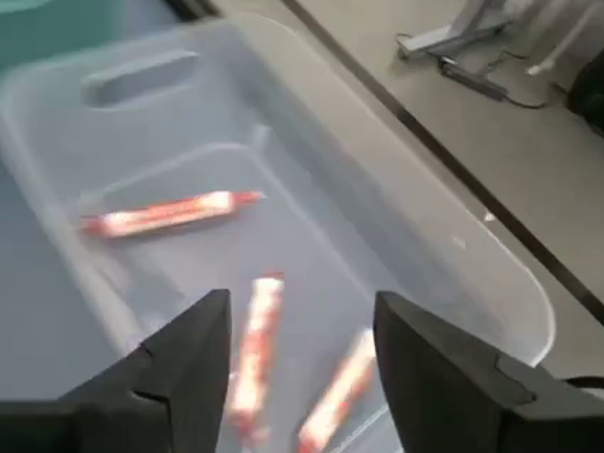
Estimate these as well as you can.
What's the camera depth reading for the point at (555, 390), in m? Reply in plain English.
Approximately 0.066 m.
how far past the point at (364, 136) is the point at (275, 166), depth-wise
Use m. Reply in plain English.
0.057 m.
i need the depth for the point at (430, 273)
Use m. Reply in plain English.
Roughly 0.235 m.
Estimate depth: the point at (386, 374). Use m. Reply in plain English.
That's 0.099 m.
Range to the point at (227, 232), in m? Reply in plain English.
It's about 0.243 m away.
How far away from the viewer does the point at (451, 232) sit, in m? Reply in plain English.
The point at (451, 232) sits about 0.204 m away.
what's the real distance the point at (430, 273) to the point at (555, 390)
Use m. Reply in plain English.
Close to 0.171 m.
